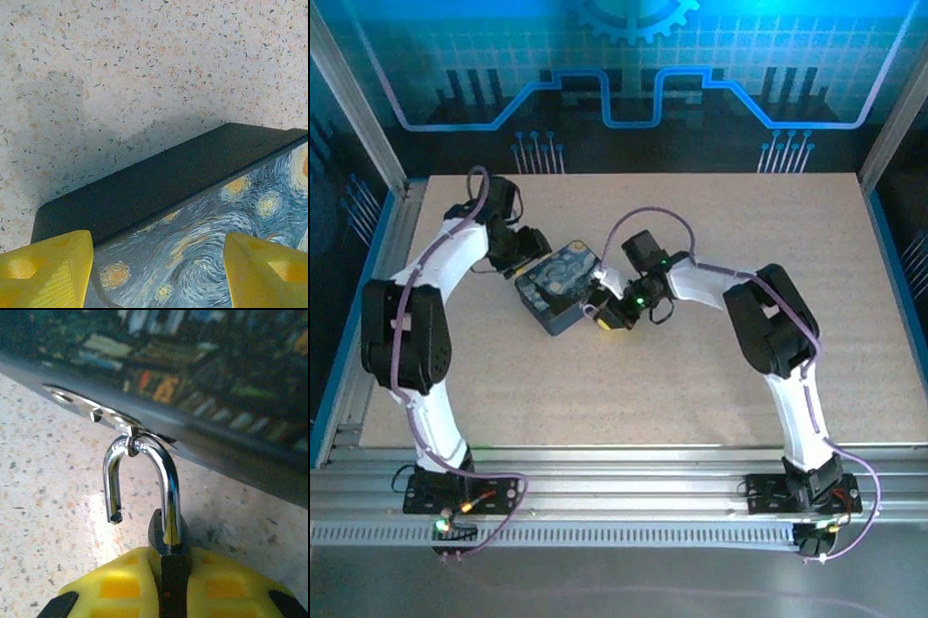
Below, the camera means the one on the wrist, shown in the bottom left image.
<question>Which object lies further away from the lens, the patterned box located at 253,405 or the surface at 144,530?</question>
<answer>I think the surface at 144,530.</answer>
<question>Along the viewing direction, how far away is the padlock located at 166,534?</question>
<answer>Looks like 7.4 cm.</answer>
<question>Is the camera closer to the surface at 30,432 than to the surface at 63,546? (Y/N)</question>
<answer>N</answer>
<question>Estimate, in the real 3D scene, the distance from the padlock located at 166,534 to the surface at 144,530.</question>
<answer>About 3.8 cm.</answer>
<question>distance from camera to the surface at 293,512?</question>
<answer>9.0 cm, roughly.</answer>
<question>How far away from the viewer does the surface at 67,440 sit?</question>
<answer>Depth: 13.6 cm.</answer>
<question>how far apart the patterned box located at 253,405 and the surface at 63,546</question>
<answer>11.2 cm or so.</answer>
<question>How much is the distance from the surface at 67,440 to the surface at 30,432?</question>
<answer>Approximately 2.7 cm.</answer>
